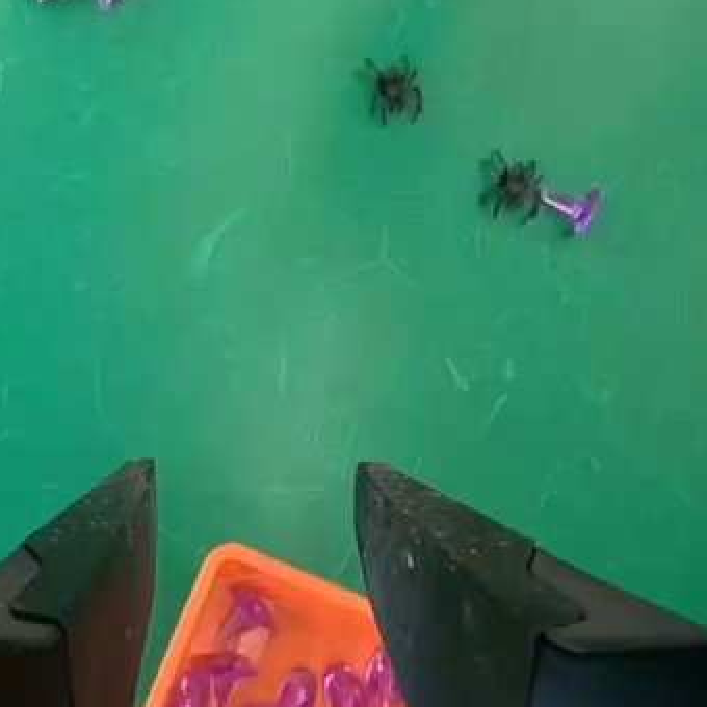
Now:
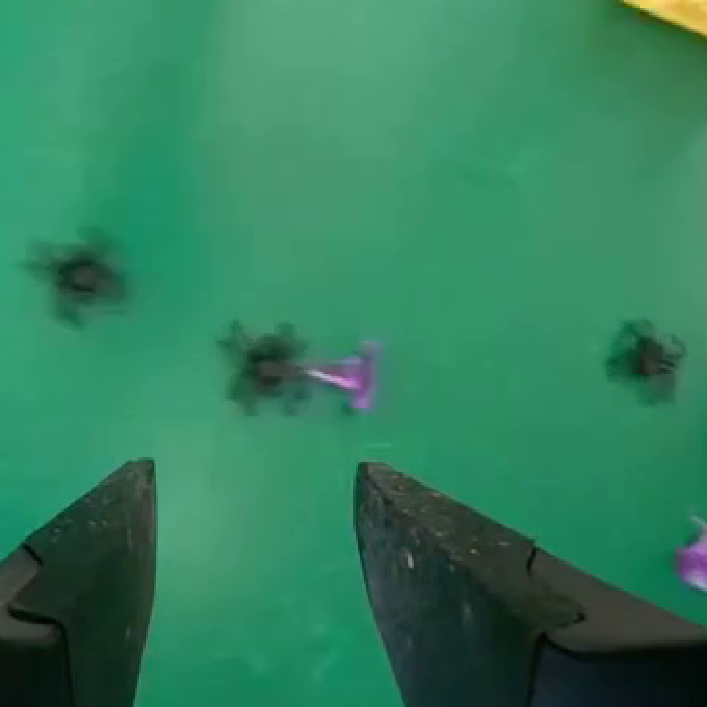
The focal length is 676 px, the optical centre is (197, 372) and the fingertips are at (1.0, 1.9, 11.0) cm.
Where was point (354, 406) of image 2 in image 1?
[572, 229]
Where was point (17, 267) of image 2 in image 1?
[354, 74]
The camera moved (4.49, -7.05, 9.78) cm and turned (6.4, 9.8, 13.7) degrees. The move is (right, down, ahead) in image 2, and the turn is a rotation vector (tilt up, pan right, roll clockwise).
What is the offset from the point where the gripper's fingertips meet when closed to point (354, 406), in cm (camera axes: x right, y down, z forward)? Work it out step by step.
Same point in image 1: (572, 229)
Lens distortion: small
With the camera's turn undone = (572, 229) rotated by (-6.4, -9.8, -13.7) degrees = (396, 249)
Parallax in y = 249 - 406 = -157 px
Pixels from centre = 249 - 372 = -123 px
Depth = (focal length · move down - pixels from centre · move ahead) / parallax = (676 · (-7.05) - (-123) · 9.78) / (-157) = (-4765.8 - (-1202.94)) / (-157) = -3562.86 / (-157) = 22.7 cm
Right of the camera = (x - centre x) · depth / focal length = (354 - 197) · 22.7 / 676 = 5.3 cm
Down from the camera = (y - centre y) · depth / focal length = (406 - 372) · 22.7 / 676 = 1.1 cm
From the fingertips = (right, down, depth) - fingertips = (5.3, 1.1, 22.7) - (1.0, 1.9, 11.0) = (4.3, -0.8, 11.7) cm
Is that point where the fingertips would close? no
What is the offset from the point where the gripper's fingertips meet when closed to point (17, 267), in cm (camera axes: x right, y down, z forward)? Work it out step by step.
Same point in image 1: (354, 74)
Lens distortion: small
With the camera's turn undone = (354, 74) rotated by (-6.4, -9.8, -13.7) degrees = (171, 150)
Parallax in x = 171 - 17 = 154 px
Pixels from centre = 171 - 197 = -26 px
Depth = (focal length · move right - pixels from centre · move ahead) / parallax = (676 · 4.49 - (-26) · 9.78) / 154 = (3035.24 - (-254.28)) / 154 = 3289.52 / 154 = 21.4 cm
Right of the camera = (x - centre x) · depth / focal length = (17 - 197) · 21.4 / 676 = -5.7 cm
Down from the camera = (y - centre y) · depth / focal length = (267 - 372) · 21.4 / 676 = -3.3 cm
From the fingertips = (right, down, depth) - fingertips = (-5.7, -3.3, 21.4) - (1.0, 1.9, 11.0) = (-6.7, -5.2, 10.4) cm
Is that point where the fingertips would close? no
